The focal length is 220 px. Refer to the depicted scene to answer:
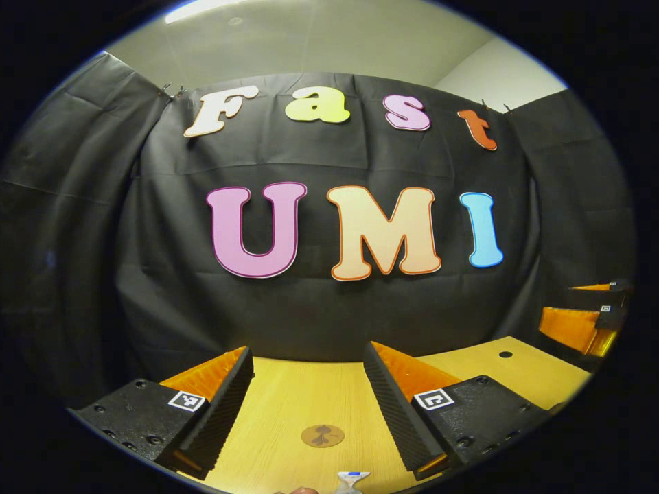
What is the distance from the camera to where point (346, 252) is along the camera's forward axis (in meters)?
0.634

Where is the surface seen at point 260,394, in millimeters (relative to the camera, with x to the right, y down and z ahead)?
(-165, 427, 421)

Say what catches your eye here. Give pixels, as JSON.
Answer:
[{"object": "coaster", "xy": [322, 436]}]

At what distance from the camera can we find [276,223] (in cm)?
62.3

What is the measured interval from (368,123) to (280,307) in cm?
82.0

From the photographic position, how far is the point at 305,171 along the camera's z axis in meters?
0.660

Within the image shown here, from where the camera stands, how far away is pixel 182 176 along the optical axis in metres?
0.633

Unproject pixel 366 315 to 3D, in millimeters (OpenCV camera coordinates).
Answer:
(115, 234, 632)

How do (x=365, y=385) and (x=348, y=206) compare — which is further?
(x=348, y=206)

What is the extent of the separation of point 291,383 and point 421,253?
1.910 ft

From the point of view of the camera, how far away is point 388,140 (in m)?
0.707

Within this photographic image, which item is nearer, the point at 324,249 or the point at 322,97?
the point at 324,249

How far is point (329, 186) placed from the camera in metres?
0.656

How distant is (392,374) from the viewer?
0.100m

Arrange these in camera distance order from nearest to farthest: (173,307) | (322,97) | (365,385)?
(365,385)
(173,307)
(322,97)

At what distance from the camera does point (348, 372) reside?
0.556 metres

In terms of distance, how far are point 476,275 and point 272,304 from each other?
2.307ft

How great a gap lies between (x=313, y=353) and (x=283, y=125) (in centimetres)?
91.2
